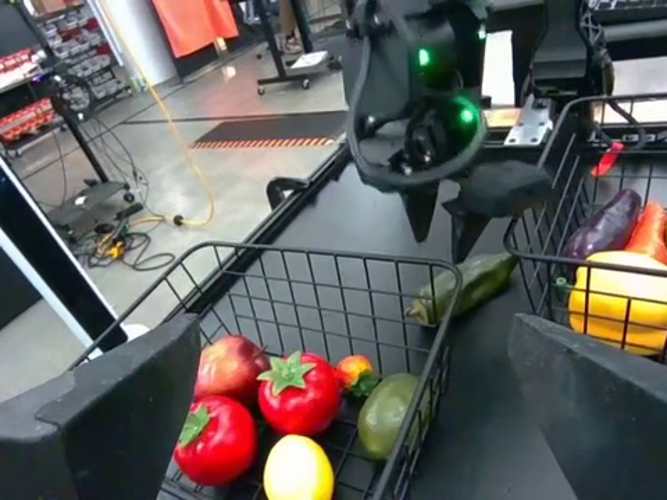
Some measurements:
(1) How far does the camera sit from pixel (x=439, y=39)? Give it in m.
Solution: approximately 0.307 m
(2) Which object lies further away from the lens, pixel (x=594, y=311) or pixel (x=578, y=445)?
Solution: pixel (x=594, y=311)
(3) Depth estimate for pixel (x=252, y=36), please. Give it in m.
Solution: approximately 6.026 m
(4) How far is pixel (x=666, y=446) from pixel (x=594, y=311)? Give it in m.
Solution: approximately 0.327 m
(5) depth from camera for pixel (x=318, y=118)
Give it in m.
Solution: approximately 3.533 m
